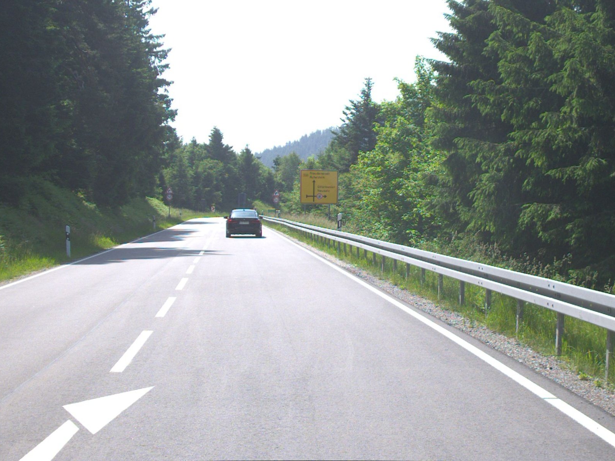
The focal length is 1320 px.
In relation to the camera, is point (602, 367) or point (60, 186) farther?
point (60, 186)

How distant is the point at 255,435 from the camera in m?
8.88

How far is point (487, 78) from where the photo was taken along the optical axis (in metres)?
45.2

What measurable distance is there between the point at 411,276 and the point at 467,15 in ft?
68.3

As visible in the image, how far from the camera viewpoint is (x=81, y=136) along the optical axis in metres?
74.5

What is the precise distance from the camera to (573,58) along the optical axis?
38261 mm

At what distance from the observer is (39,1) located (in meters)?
56.2

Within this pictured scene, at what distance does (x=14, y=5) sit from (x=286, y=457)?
49369mm

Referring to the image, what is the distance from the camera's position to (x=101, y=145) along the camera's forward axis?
75.2 m

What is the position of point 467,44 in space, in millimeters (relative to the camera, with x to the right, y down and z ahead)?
(5458, -6319, 45062)

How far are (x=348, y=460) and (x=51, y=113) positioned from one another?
53.2m

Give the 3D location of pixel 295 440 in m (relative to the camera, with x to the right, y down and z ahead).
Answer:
(-0.08, 1.39, 8.79)

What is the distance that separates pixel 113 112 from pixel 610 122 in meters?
43.9

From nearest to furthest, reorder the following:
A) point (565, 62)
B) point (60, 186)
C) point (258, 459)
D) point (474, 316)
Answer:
point (258, 459)
point (474, 316)
point (565, 62)
point (60, 186)

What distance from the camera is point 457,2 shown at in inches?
1793

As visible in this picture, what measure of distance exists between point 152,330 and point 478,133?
29562mm

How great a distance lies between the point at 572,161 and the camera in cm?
3651

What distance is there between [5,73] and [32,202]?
5598mm

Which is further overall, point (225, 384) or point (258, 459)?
point (225, 384)

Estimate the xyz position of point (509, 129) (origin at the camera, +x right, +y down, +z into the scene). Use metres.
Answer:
(6.93, -3.45, 45.18)

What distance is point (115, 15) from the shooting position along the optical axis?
76753 mm

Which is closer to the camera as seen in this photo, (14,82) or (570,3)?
(570,3)

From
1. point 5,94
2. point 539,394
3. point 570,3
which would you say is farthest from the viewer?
point 5,94
